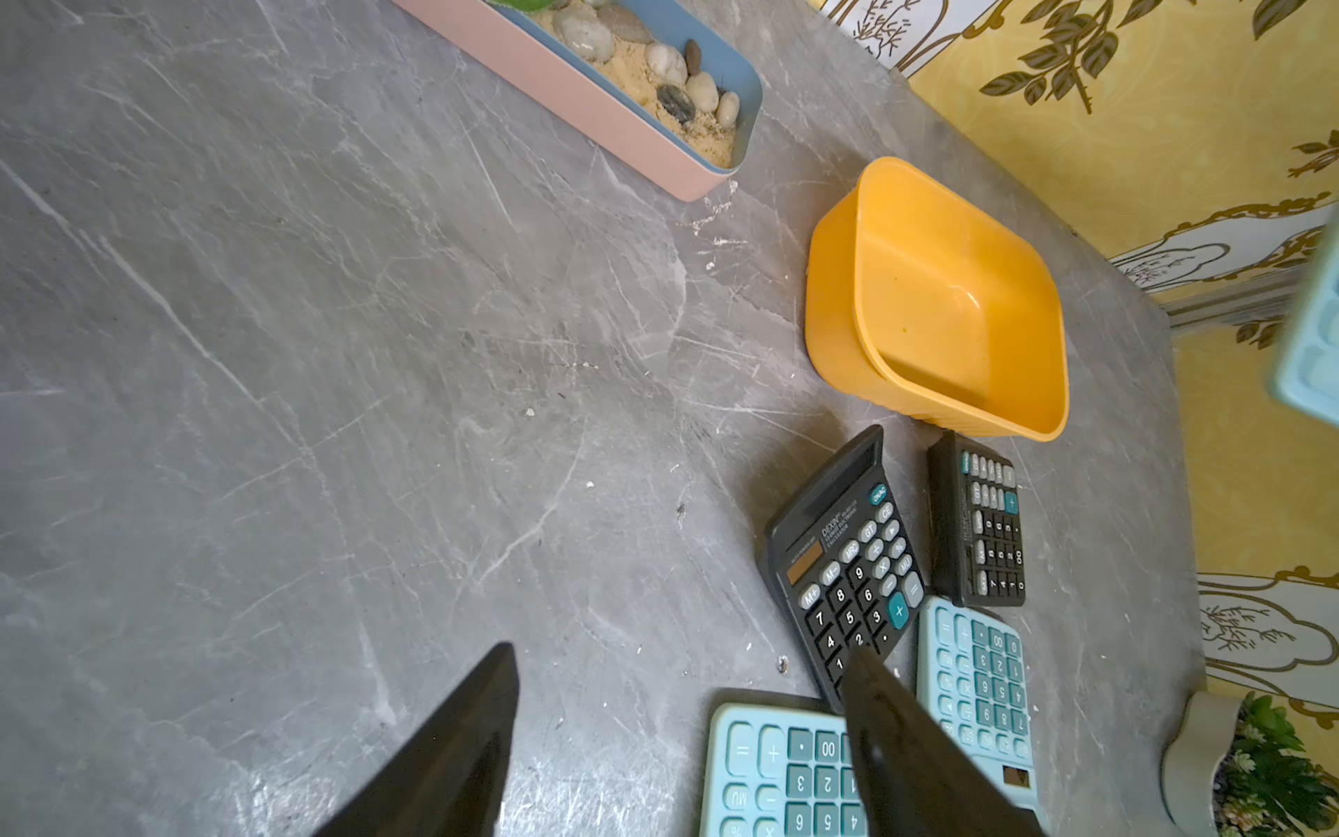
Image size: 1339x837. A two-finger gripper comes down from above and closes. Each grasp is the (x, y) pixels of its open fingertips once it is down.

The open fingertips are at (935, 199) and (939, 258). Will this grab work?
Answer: Yes

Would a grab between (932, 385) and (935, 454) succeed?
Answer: Yes

